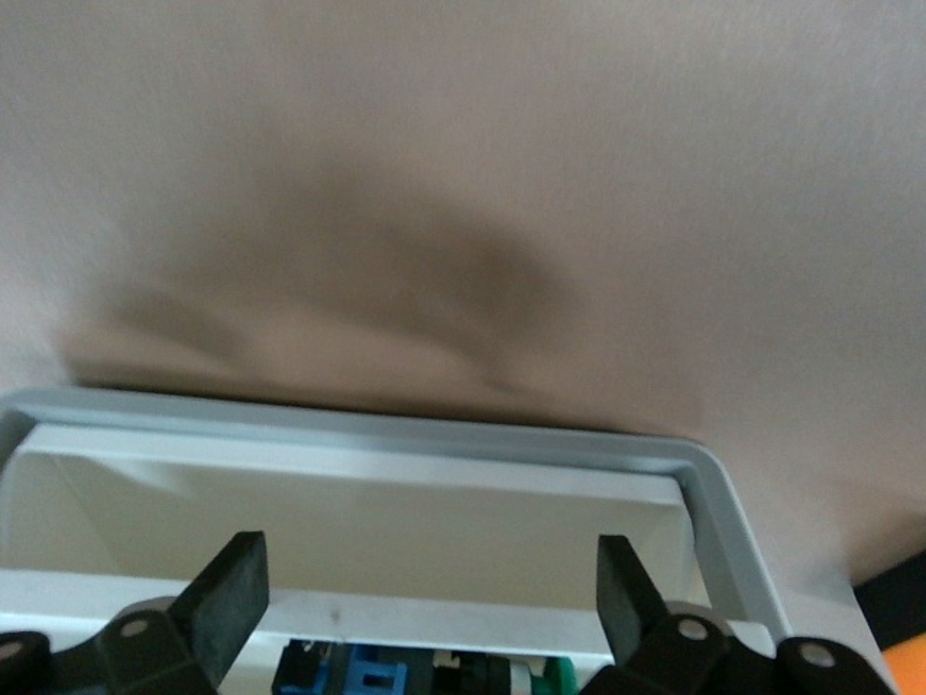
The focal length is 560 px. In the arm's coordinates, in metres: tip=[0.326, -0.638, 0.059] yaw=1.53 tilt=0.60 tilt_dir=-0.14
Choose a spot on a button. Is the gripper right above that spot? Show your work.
Button: at (538, 675)
Where the gripper would land: (450, 398)
Offset right in the image: about 0.032 m
Offset up in the image: about -0.025 m
Image right, in the arm's axes = (cos(yaw), sin(yaw)) = (cos(1.53), sin(1.53)) = (0.041, 0.999)
Image up, in the arm's axes = (-sin(yaw), cos(yaw)) = (-0.999, 0.041)
Move = offset right * image right + offset up * image up = 0.032 * (0.041, 0.999) + (-0.025) * (-0.999, 0.041) = (0.026, 0.031) m
New position = tip + move = (0.326, -0.638) + (0.026, 0.031) = (0.352, -0.607) m
Length of the move = sqrt(0.026^2 + 0.031^2) = 0.040 m
Lined up (within 0.02 m)? 0.040 >= 0.02, so no
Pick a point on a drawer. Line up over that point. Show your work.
Drawer: at (363, 500)
Where the gripper would land: (450, 398)
Offset right in the image: about -0.035 m
Offset up in the image: about -0.033 m
Image right, in the arm's axes = (cos(yaw), sin(yaw)) = (cos(1.53), sin(1.53)) = (0.041, 0.999)
Image up, in the arm's axes = (-sin(yaw), cos(yaw)) = (-0.999, 0.041)
Move = offset right * image right + offset up * image up = -0.035 * (0.041, 0.999) + (-0.033) * (-0.999, 0.041) = (0.032, -0.036) m
New position = tip + move = (0.326, -0.638) + (0.032, -0.036) = (0.358, -0.674) m
Length of the move = sqrt(0.032^2 + (-0.036)^2) = 0.048 m
Already lined up (within 0.02 m)? 0.048 >= 0.02, so no
